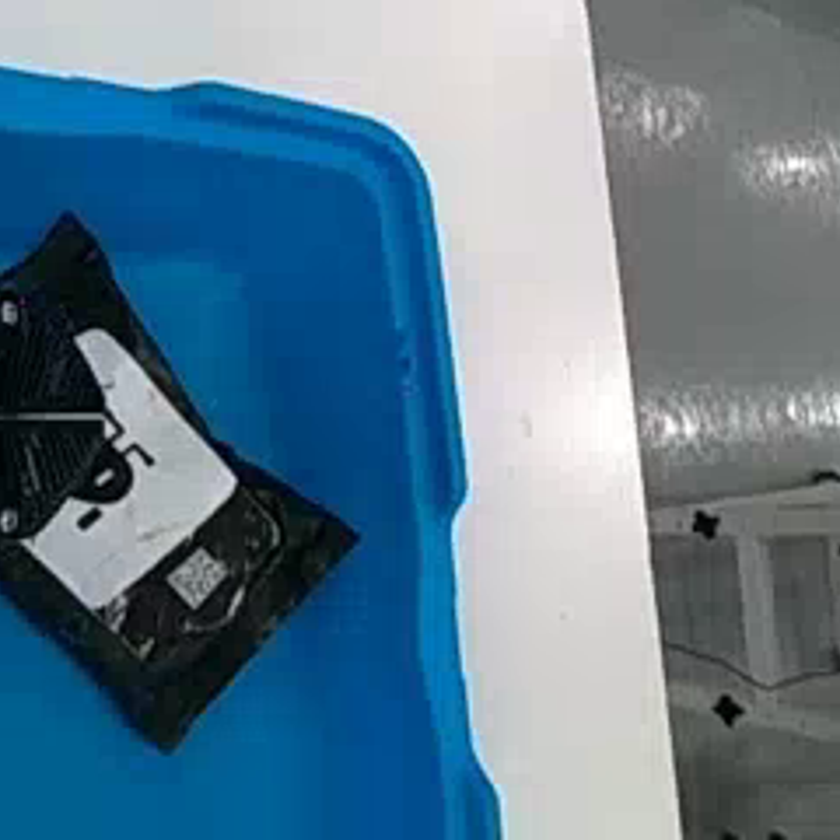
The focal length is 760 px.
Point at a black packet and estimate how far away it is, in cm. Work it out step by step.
Position in the image: (183, 551)
Edges: (4, 589), (195, 409)
Size in pixels = √((195 − 4)² + (589 − 409)²) = 262 px
True size ≈ 7.2 cm
Distance from the camera = focal length × true size ÷ size in pixels = 760 × 7.2 ÷ 262 = 20.9 cm
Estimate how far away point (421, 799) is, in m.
0.233
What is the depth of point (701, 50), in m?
1.913
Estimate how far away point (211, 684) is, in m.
0.236
